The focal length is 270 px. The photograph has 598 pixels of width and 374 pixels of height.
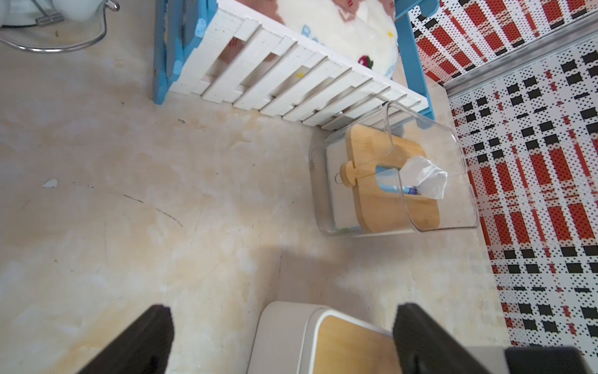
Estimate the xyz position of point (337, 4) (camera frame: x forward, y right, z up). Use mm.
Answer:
(273, 39, 176)

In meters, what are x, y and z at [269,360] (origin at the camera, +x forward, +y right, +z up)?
(0.219, -0.024, -0.124)

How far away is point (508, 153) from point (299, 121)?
638mm

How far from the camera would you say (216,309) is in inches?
8.65

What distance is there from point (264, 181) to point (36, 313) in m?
0.18

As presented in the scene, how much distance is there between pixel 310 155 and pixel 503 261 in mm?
637

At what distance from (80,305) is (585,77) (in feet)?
3.02

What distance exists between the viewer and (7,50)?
0.515 feet

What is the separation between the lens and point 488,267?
25.37 inches

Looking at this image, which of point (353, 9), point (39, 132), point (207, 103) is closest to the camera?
point (39, 132)

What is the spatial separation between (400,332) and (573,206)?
2.480ft

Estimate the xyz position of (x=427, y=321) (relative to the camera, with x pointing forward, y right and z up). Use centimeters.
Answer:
(8.8, 3.8, -3.7)

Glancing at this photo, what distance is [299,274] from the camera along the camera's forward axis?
11.13 inches

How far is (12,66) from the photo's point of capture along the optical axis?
0.16 m

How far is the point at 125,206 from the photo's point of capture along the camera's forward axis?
18.8cm

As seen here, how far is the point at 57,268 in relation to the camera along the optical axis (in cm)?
15.8

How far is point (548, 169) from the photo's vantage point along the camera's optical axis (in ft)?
2.15

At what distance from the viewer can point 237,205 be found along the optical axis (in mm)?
250

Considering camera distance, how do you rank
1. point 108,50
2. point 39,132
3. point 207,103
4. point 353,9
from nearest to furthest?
point 39,132
point 108,50
point 207,103
point 353,9

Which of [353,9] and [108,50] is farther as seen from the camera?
[353,9]

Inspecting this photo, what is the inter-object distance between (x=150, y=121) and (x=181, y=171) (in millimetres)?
45

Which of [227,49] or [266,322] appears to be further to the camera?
[266,322]

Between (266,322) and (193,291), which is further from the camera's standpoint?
(266,322)
